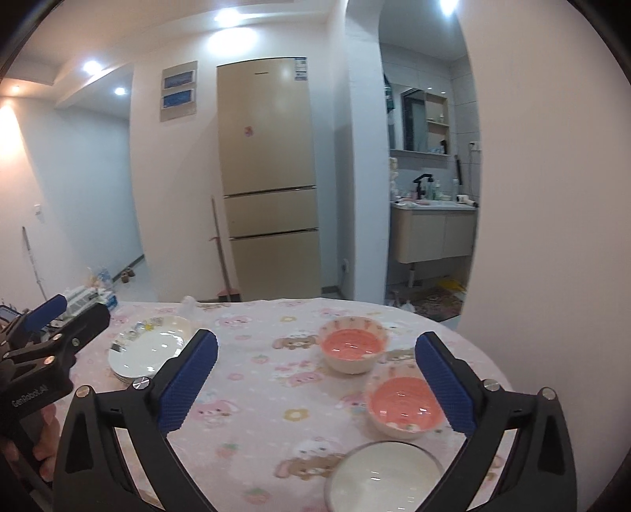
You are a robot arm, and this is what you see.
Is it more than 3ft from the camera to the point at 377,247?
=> Yes
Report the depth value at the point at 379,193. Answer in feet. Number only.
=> 4.8
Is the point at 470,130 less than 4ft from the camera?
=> No
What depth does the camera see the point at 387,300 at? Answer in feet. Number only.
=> 6.5
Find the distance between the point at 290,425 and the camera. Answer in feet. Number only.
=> 0.9
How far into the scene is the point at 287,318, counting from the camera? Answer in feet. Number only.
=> 1.8
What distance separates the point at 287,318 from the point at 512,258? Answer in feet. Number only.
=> 1.8
